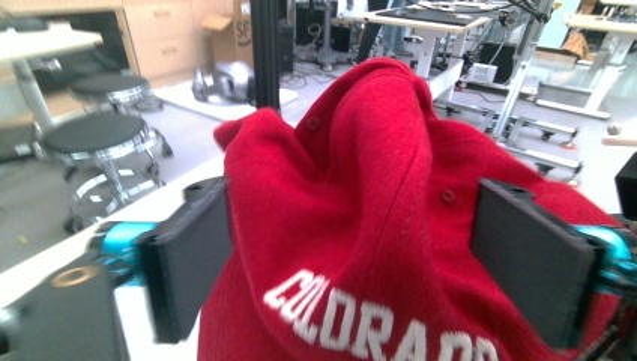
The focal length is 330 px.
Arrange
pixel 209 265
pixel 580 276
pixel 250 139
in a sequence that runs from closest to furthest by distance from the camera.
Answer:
pixel 580 276
pixel 209 265
pixel 250 139

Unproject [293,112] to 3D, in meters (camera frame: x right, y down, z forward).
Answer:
(-0.189, -0.519, 2.475)

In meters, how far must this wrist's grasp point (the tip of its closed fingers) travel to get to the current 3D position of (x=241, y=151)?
0.065

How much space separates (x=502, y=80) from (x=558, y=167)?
156.0 centimetres

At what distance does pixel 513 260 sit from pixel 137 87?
1679 millimetres

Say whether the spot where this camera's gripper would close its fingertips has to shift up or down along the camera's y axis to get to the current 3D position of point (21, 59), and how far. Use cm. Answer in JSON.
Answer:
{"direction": "up", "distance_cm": 40.8}

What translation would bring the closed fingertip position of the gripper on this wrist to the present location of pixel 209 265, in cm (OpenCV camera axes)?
(-3.8, 1.5, -2.8)

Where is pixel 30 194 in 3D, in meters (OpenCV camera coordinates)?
(-1.297, 0.064, 1.457)

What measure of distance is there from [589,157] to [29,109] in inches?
123.78

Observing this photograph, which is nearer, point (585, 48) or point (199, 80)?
point (199, 80)

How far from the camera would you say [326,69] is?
136.68 inches

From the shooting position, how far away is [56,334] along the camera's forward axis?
0.157 feet

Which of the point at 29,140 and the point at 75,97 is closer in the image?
the point at 75,97

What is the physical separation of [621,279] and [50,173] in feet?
6.816

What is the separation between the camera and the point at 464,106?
254.7 centimetres

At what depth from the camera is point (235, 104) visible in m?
2.381

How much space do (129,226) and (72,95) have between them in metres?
1.703

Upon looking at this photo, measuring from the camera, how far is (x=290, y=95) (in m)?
2.775

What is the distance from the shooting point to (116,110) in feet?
4.673

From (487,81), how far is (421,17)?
5.605 ft

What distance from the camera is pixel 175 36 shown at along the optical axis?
261.3cm

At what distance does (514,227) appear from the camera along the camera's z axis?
0.258 ft

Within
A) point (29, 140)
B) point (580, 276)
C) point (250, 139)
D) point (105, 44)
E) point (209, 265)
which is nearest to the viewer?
point (580, 276)

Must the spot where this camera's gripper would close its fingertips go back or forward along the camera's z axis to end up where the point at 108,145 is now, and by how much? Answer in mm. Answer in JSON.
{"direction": "forward", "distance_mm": 907}

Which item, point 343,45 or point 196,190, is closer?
point 196,190

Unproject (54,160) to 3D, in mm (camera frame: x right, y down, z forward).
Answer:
(-812, -63, 995)

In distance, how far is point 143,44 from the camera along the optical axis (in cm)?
243.4
